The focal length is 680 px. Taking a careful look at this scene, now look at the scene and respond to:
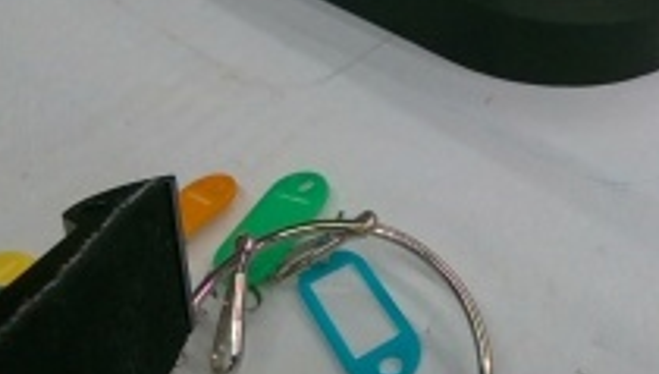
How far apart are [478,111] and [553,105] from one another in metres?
0.029

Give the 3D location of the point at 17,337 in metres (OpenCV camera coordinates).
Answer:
(-0.027, 0.013, 0.065)

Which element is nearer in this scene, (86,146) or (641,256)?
(641,256)

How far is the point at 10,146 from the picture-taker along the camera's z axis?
0.857 ft

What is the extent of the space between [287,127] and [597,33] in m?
0.118

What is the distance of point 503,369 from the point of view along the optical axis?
0.599ft

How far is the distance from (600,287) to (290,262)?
0.093 metres

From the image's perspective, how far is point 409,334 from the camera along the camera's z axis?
0.192m

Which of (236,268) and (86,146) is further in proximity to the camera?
(86,146)

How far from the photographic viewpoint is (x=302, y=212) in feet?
0.723

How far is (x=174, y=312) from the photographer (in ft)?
0.305

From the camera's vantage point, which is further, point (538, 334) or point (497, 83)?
point (497, 83)

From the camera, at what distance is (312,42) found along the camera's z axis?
28.5 cm

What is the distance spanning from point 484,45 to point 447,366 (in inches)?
4.99

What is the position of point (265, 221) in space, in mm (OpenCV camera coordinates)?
(-19, 11, 221)

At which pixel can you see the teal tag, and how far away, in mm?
(362, 322), 197 mm

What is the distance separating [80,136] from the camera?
0.856 feet

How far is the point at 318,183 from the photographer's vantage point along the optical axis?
22.9cm

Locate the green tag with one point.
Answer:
(277, 215)
